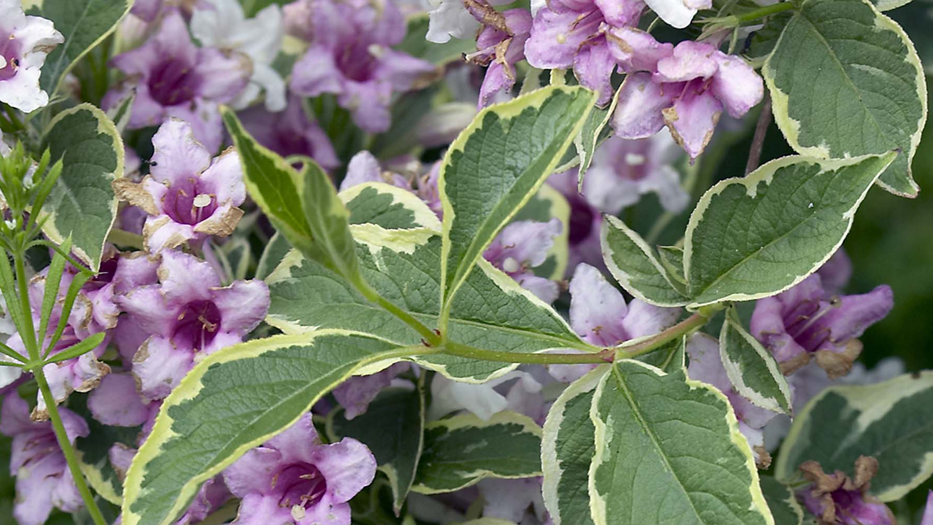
Depth-wise, the small green leaflet at [229, 422] or the purple flower at [299, 494]: which comes first? Answer in a sentence. -> For the small green leaflet at [229, 422] versus the purple flower at [299, 494], closer to the camera is the small green leaflet.
depth of the green leaf at [417, 297]
In inches, please. Answer in a sentence. -> The green leaf at [417, 297] lies at roughly 16.6 inches from the camera.
Measured side to side, is the green leaf at [417, 297] larger than 3 inches? Answer yes or no. -> No
Distance, the green leaf at [417, 297] to the purple flower at [299, 494] in inches? Answer in a sentence. -> The green leaf at [417, 297] and the purple flower at [299, 494] sit about 2.1 inches from each other.
real length of the green leaf at [417, 297] in inches? Answer in a sentence. -> A ruler laid along the green leaf at [417, 297] would read about 2.7 inches.
